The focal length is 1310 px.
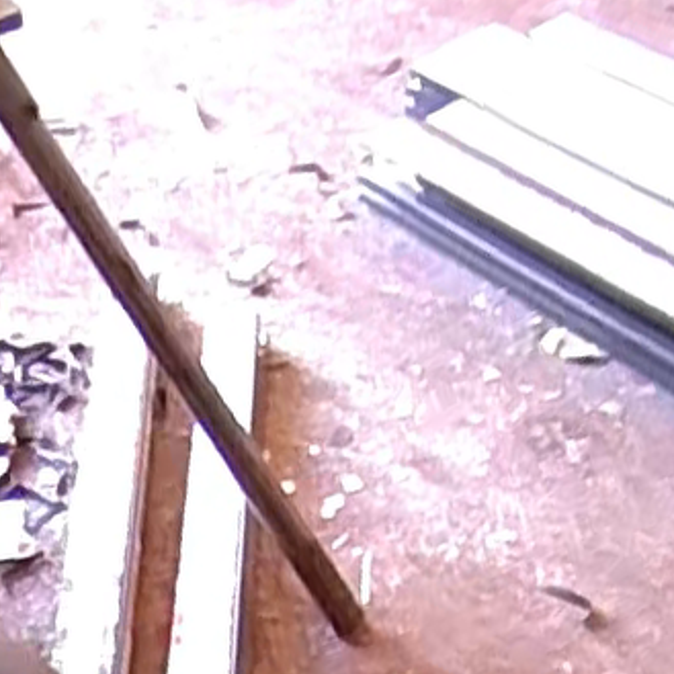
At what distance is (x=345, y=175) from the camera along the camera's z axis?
1.28 metres

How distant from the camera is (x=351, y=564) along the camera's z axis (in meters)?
0.93

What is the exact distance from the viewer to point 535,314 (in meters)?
1.11

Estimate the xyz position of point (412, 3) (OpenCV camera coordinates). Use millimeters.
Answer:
(89, -395, 1558)

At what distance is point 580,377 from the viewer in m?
1.06

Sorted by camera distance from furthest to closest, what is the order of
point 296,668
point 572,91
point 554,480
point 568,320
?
point 572,91
point 568,320
point 554,480
point 296,668

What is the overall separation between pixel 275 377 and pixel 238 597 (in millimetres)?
240

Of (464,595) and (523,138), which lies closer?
(464,595)

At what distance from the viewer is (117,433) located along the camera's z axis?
102.5 centimetres

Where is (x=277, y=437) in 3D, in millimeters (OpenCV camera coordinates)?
(-47, 79, 1028)

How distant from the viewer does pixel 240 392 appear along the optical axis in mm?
1075

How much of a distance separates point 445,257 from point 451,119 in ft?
0.48

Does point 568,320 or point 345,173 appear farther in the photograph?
point 345,173

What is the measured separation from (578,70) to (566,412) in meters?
0.36

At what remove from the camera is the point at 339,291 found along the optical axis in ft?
3.82

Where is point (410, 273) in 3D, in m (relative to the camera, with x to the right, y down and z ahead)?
(0.066, -0.057, 1.173)

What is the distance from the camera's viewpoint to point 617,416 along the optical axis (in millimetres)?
1025

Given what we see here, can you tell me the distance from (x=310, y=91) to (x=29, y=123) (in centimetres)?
61.5

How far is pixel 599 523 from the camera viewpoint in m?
0.95

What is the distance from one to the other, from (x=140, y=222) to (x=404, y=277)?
0.868ft

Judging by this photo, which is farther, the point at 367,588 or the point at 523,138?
the point at 523,138

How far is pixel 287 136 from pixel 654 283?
44.2 cm

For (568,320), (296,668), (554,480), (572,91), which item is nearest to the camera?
(296,668)
